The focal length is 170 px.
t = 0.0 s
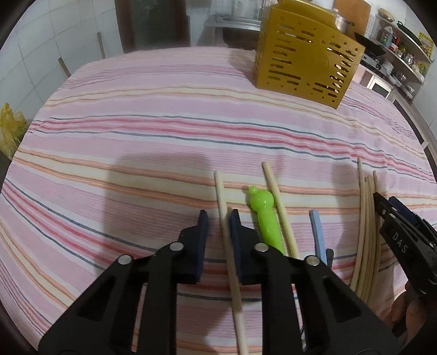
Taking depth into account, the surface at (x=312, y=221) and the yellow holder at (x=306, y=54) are 21.1 centimeters apart.
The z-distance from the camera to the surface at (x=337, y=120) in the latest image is 20.0 centimeters.
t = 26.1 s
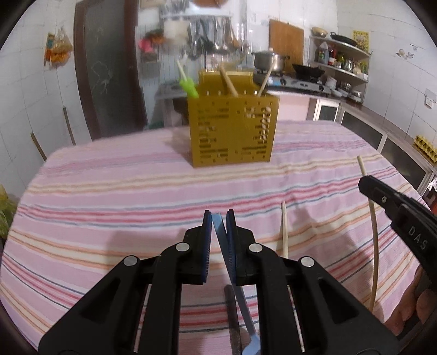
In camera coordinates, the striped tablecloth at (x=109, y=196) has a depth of 23.9 centimeters.
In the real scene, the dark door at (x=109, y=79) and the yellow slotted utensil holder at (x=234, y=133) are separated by 152.2 centimeters, point to point.
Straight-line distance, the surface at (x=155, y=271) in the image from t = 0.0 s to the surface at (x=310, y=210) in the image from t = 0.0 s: 12.9 centimeters.
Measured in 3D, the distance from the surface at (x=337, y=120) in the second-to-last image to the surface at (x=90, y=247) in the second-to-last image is 33.6 centimeters.
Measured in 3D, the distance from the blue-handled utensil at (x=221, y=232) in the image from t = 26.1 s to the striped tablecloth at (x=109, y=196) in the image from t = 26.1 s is 22.5 centimeters.
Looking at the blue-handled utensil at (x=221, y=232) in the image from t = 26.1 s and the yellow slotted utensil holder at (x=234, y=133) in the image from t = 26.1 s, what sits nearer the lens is the blue-handled utensil.
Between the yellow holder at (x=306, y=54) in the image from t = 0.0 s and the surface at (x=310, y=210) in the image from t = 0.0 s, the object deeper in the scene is the yellow holder at (x=306, y=54) in the image from t = 0.0 s.
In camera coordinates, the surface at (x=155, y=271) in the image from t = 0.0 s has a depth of 6.0 centimeters.
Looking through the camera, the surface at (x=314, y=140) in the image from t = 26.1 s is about 39.2 centimeters away.
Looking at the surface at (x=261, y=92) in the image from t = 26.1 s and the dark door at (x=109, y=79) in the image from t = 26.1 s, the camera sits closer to the surface at (x=261, y=92) in the image from t = 26.1 s.
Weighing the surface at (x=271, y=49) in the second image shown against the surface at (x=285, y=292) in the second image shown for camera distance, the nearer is the surface at (x=285, y=292) in the second image shown.
